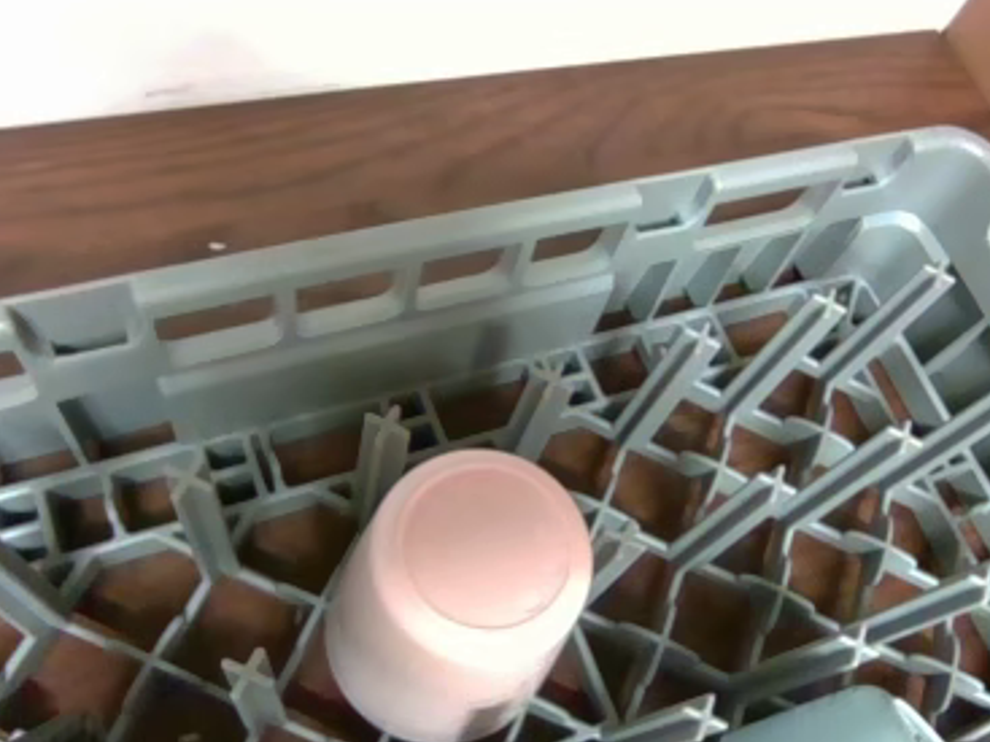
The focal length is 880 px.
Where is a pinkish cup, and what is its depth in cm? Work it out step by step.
Position in the image: (473, 565)
Endpoints: (361, 542), (556, 653)
Size in the image = √((556 - 361)² + (653 - 542)²) = 224 px
Physical size ≈ 5.6 cm
Depth = focal length · physical size / size in the image = 880 · 5.6 / 224 = 22.0 cm
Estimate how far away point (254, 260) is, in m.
0.247
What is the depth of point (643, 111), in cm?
45.1
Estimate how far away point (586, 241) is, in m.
0.324
